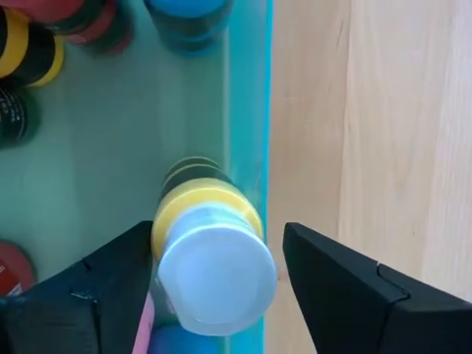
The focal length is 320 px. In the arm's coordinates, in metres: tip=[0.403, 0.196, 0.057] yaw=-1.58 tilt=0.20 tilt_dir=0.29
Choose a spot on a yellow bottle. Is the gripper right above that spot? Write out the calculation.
Yellow bottle: at (209, 250)
Spot straight below the gripper: (218, 235)
Offset right in the picture ≈ -0.003 m
Offset up in the picture ≈ 0.009 m, after correcting for the viewing angle (in raw pixels, the point is below the landing spot)
Picture right, in the arm's axes = (cos(yaw), sin(yaw)) = (cos(-1.58), sin(-1.58)) = (-0.009, -1.000)
Picture up, in the arm's axes = (-sin(yaw), cos(yaw)) = (1.000, -0.009)
Move = offset right × picture right + offset up × picture up = -0.003 × (-0.009, -1.000) + 0.009 × (1.000, -0.009) = (0.009, 0.003) m
New position = tip + move = (0.403, 0.196) + (0.009, 0.003) = (0.412, 0.199) m
Distance to move = √(0.009² + 0.003²) = 0.009 m
Lined up (within 0.02 m)? 0.009 < 0.02, so yes
